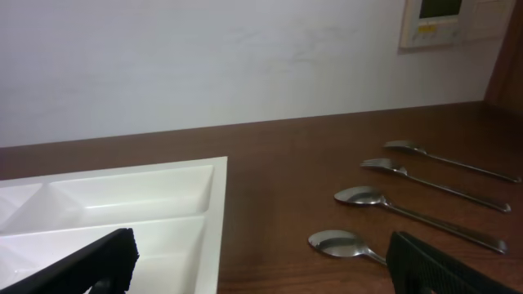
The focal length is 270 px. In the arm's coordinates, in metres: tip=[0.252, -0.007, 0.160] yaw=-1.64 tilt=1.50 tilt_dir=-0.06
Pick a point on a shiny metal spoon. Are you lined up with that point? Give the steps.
Shiny metal spoon: at (338, 243)
Spot straight below the gripper: below the picture
Offset right in the picture ≈ 0.076 m
Offset up in the picture ≈ 0.150 m
Picture right, in the arm's axes = (cos(yaw), sin(yaw)) = (cos(-1.64), sin(-1.64)) = (-0.069, -0.998)
Picture up, in the arm's axes = (-sin(yaw), cos(yaw)) = (0.998, -0.069)
Move = offset right × picture right + offset up × picture up = 0.076 × (-0.069, -0.998) + 0.150 × (0.998, -0.069) = (0.144, -0.086) m
Target = tip + move = (0.252, -0.007) + (0.144, -0.086) = (0.396, -0.093) m
Distance to move = √(0.144² + (-0.086)²) = 0.168 m
Lined up (within 0.02 m)? 0.168 ≥ 0.02, so no
